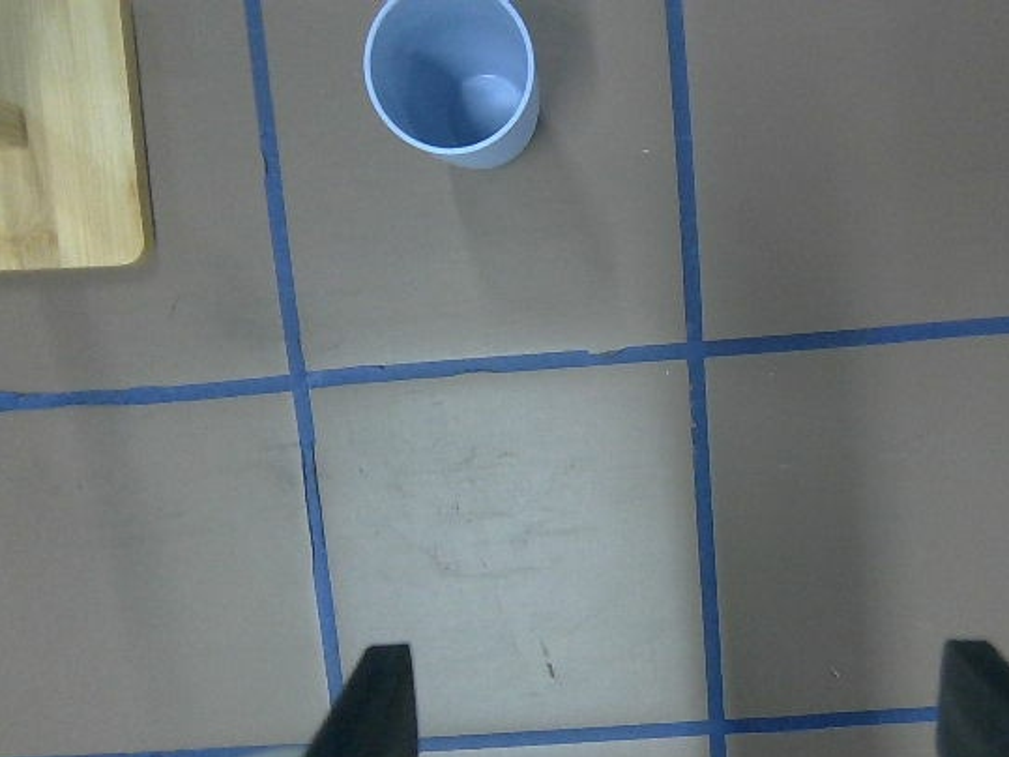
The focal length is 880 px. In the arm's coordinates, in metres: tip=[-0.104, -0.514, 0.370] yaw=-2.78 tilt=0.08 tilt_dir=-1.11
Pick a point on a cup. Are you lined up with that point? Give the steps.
Cup: at (450, 64)
Spot straight below the gripper: (651, 436)
Offset right in the image ~ -0.107 m
Offset up in the image ~ 0.206 m
Image right, in the arm's axes = (cos(yaw), sin(yaw)) = (cos(-2.78), sin(-2.78)) = (-0.935, -0.354)
Image up, in the arm's axes = (-sin(yaw), cos(yaw)) = (0.354, -0.935)
Move = offset right * image right + offset up * image up = -0.107 * (-0.935, -0.354) + 0.206 * (0.354, -0.935) = (0.173, -0.155) m
Goal = tip + move = (-0.104, -0.514) + (0.173, -0.155) = (0.069, -0.669) m
Distance to move = sqrt(0.173**2 + (-0.155)**2) = 0.232 m
Lined up (within 0.02 m)? 0.232 >= 0.02, so no
